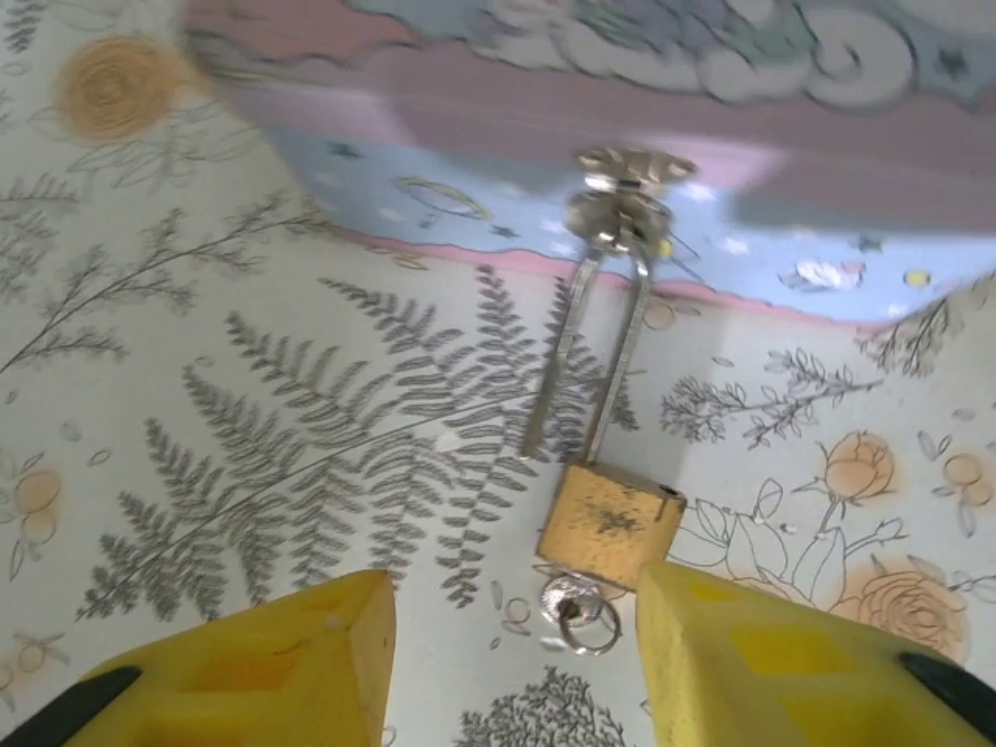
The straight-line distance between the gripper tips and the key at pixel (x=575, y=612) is 2.7 in.
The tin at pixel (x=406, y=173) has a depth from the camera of 5.3 in.
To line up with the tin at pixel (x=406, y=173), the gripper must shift left.
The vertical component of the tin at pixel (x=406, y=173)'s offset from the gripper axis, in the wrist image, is 2.1 in up.
